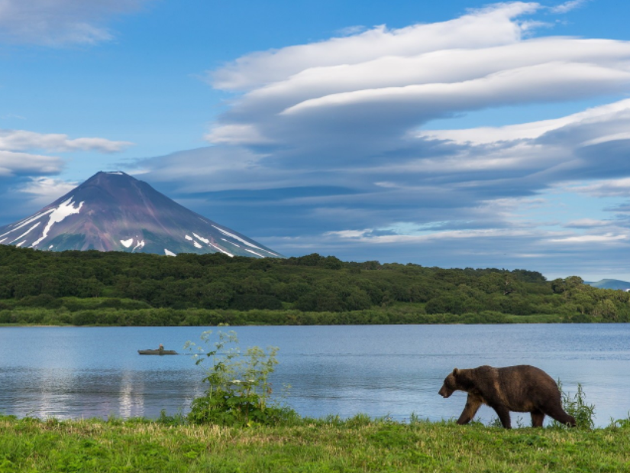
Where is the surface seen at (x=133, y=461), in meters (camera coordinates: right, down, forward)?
(-3.05, 3.77, 11.56)

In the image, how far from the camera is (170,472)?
1104 centimetres

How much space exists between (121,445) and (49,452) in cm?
125

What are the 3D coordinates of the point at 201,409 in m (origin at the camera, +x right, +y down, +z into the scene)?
(-2.86, 4.34, 17.28)

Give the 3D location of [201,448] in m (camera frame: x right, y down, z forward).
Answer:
(-2.11, 3.94, 12.80)

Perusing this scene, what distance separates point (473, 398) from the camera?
705 inches

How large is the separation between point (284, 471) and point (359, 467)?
1373 mm

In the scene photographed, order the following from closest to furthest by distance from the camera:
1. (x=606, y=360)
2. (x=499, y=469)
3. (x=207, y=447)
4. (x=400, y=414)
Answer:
(x=499, y=469), (x=207, y=447), (x=400, y=414), (x=606, y=360)

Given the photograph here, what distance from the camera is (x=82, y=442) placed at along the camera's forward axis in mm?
12724

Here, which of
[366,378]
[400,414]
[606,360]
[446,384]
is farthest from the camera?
[606,360]

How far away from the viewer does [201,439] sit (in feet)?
45.2

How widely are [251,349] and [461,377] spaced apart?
18.2 feet

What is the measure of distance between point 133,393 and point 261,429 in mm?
31132

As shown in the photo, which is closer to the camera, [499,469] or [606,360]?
[499,469]

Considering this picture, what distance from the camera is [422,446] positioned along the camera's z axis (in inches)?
514

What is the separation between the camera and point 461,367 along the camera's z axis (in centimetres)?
6133

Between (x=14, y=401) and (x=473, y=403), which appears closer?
(x=473, y=403)

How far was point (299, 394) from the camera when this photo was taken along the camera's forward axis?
4246 centimetres

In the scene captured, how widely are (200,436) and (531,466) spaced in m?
6.60

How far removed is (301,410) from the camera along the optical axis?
110ft

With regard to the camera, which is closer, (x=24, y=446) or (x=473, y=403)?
(x=24, y=446)

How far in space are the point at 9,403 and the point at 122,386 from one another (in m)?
11.9

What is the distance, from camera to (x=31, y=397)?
41462 mm
